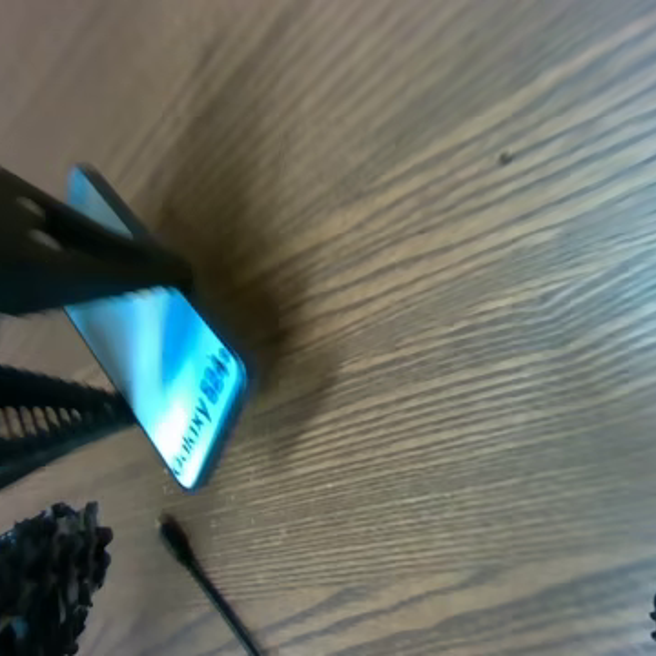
Prompt: How far are the tips of the gripper jaws from the phone?
A. 0.18m
B. 0.35m
Response: A.

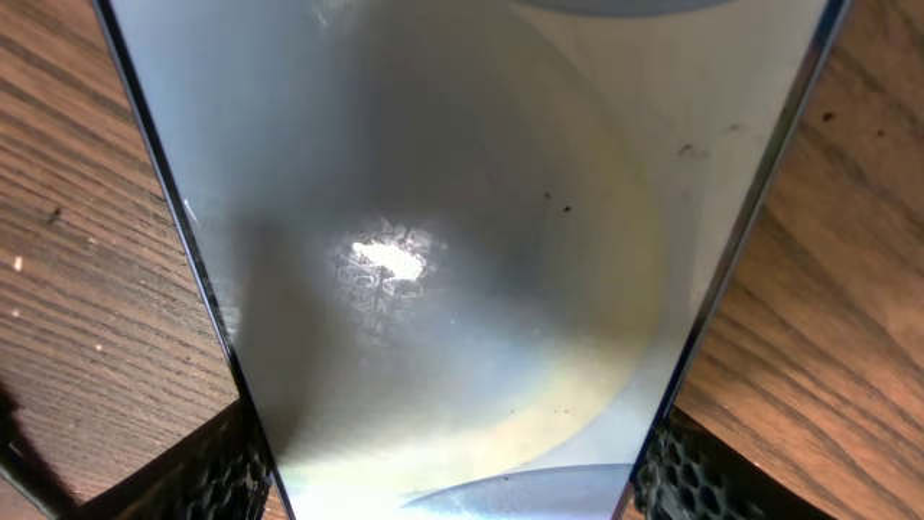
Prompt: How far are the tips of the gripper jaws from the phone?
A. 0.06m
B. 0.03m
Response: A.

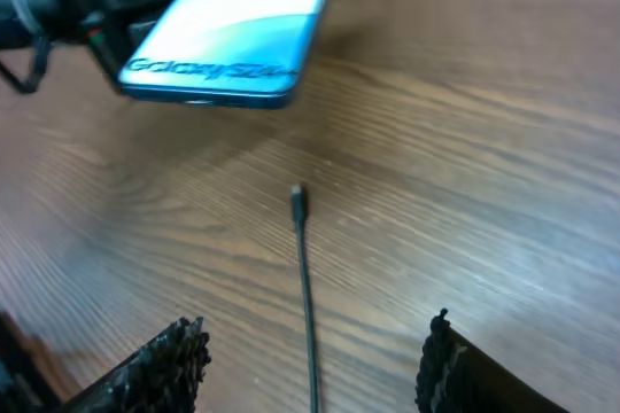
Prompt: How far are the tips of the gripper jaws from the phone?
A. 0.25m
B. 0.54m
C. 1.17m
D. 0.12m
Response: D.

